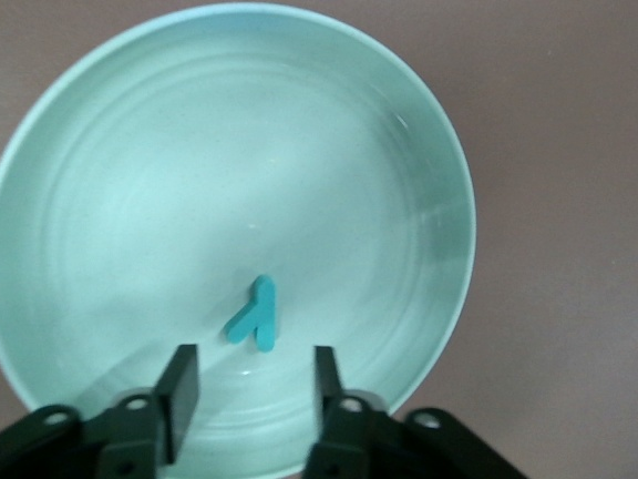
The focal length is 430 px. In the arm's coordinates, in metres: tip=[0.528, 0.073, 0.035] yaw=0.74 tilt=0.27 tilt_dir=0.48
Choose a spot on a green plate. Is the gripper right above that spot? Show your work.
Green plate: pixel (129, 146)
Where the gripper would land: (243, 333)
Gap right in the picture ≈ -0.043 m
Gap up in the picture ≈ 0.084 m
Picture right, in the arm's axes = (cos(yaw), sin(yaw)) = (cos(0.74), sin(0.74)) = (0.738, 0.674)
Picture up, in the arm's axes = (-sin(yaw), cos(yaw)) = (-0.674, 0.738)
Move = gap right × picture right + gap up × picture up = -0.043 × (0.738, 0.674) + 0.084 × (-0.674, 0.738) = (-0.088, 0.033) m
Goal = tip + move = (0.528, 0.073) + (-0.088, 0.033) = (0.440, 0.106) m
Distance to move = √((-0.088)² + 0.033²) = 0.094 m
Lined up (within 0.02 m)? 0.094 ≥ 0.02, so no
